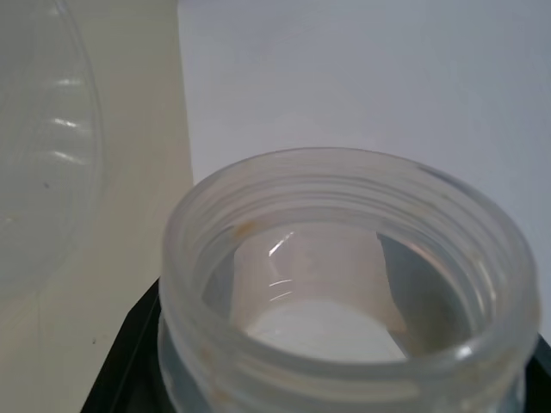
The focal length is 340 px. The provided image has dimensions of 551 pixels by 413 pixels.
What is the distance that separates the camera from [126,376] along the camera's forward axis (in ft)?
0.203

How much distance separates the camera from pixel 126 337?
0.069m

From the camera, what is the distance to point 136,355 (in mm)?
66
